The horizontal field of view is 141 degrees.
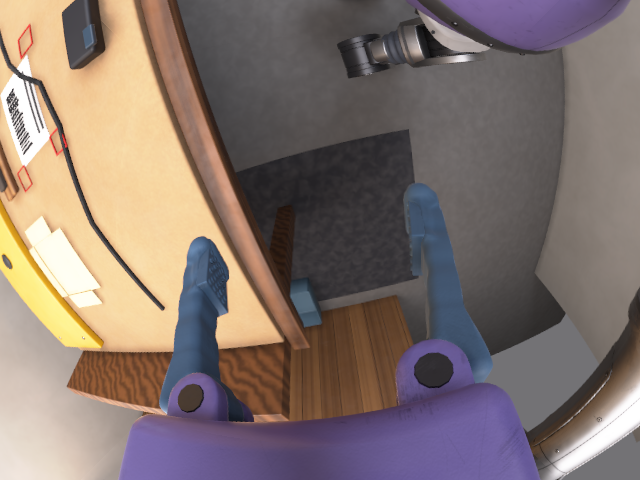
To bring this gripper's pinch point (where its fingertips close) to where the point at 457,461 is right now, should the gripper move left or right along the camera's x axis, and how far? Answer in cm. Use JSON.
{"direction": "right", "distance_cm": 2.7}

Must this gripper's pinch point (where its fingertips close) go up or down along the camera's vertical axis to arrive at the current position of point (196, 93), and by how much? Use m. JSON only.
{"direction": "up", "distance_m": 0.205}

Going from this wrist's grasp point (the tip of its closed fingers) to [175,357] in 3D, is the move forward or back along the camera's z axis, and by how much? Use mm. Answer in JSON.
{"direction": "back", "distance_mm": 63}

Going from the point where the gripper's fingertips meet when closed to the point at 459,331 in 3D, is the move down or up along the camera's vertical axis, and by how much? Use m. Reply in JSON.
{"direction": "down", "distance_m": 0.028}

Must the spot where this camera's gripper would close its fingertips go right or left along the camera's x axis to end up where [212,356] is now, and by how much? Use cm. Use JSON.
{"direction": "left", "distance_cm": 3.4}

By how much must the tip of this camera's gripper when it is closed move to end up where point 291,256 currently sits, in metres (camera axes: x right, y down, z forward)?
(-0.099, 0.065, 0.821)

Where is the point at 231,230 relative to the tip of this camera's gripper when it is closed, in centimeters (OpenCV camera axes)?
(-14.7, -1.2, 29.6)

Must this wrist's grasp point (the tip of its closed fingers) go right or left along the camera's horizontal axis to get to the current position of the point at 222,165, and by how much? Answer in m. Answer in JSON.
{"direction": "left", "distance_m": 0.143}

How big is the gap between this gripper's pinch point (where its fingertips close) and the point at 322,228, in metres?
1.15

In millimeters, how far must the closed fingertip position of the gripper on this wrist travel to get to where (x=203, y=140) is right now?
302

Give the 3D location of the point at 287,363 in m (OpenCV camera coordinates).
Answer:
(-0.077, 0.292, 0.565)

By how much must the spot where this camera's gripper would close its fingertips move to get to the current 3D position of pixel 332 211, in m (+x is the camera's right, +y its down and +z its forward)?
(0.066, -0.131, 1.098)

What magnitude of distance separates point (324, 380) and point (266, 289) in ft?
3.17

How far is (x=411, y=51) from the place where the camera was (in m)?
0.47

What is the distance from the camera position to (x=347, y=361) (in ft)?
4.24

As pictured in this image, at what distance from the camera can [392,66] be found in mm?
634

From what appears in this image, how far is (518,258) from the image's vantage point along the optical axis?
1.49 meters

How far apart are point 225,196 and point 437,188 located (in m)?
1.09

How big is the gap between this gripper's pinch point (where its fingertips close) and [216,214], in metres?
0.32

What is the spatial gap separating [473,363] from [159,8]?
48.0cm
